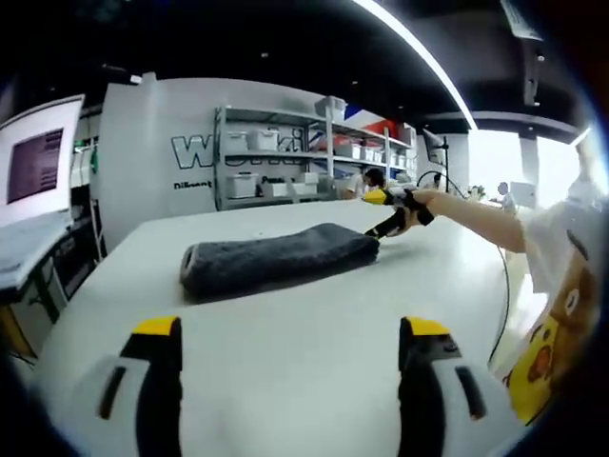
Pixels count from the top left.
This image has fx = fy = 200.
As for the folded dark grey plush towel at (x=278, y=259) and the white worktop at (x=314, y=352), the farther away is the folded dark grey plush towel.
